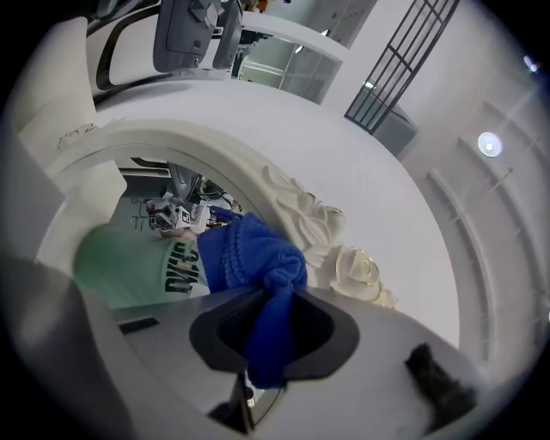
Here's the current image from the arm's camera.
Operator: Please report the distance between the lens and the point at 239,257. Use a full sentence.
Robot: The range from the camera to the point at 239,257 is 107 millimetres.
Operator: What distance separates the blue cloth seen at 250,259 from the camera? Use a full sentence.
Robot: From the lens, the blue cloth seen at 250,259 is about 107 millimetres away.
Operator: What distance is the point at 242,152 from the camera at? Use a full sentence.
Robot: The range from the camera to the point at 242,152 is 165 millimetres.
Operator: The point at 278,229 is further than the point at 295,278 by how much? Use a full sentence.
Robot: Behind the point at 295,278, at a greater camera distance, sits the point at 278,229, by 31 millimetres.
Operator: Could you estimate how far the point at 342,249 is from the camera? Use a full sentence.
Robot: The estimated depth of the point at 342,249 from the camera is 116 millimetres.
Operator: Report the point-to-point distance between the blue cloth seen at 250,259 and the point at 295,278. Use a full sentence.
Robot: The real-world distance between the blue cloth seen at 250,259 and the point at 295,278 is approximately 41 millimetres.
